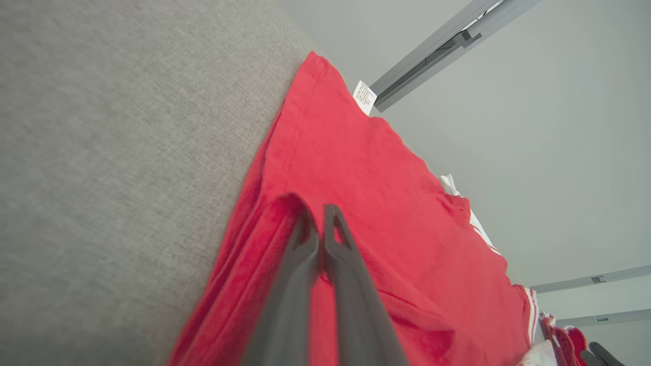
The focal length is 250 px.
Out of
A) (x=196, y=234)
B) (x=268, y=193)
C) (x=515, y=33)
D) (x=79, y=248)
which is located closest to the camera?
(x=79, y=248)

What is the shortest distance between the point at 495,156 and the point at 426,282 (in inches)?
23.35

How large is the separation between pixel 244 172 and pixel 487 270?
29.7cm

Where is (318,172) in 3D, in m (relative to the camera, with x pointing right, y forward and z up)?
(-0.004, 0.154, 0.013)

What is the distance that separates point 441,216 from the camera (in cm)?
26.1

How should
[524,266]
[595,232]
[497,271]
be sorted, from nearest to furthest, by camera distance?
1. [497,271]
2. [595,232]
3. [524,266]

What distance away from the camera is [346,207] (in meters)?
0.157

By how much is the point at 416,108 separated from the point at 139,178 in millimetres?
613

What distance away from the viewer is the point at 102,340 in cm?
6.8

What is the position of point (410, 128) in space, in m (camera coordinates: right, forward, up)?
(0.216, 0.637, 0.165)

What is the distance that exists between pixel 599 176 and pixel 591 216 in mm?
156

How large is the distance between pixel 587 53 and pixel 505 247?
0.632 meters

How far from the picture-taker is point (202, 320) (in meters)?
0.086

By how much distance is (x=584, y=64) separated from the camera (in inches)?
17.76

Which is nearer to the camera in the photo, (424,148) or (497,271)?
(497,271)

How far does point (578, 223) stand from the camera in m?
0.714

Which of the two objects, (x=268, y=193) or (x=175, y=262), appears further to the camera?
(x=268, y=193)

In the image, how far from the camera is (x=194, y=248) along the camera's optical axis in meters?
0.094

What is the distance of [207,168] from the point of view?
0.362 feet

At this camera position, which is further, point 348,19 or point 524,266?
point 524,266

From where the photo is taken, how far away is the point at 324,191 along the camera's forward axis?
150mm

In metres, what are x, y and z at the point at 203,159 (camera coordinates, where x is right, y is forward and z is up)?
(-0.054, 0.111, 0.015)

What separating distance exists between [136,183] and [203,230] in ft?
0.095
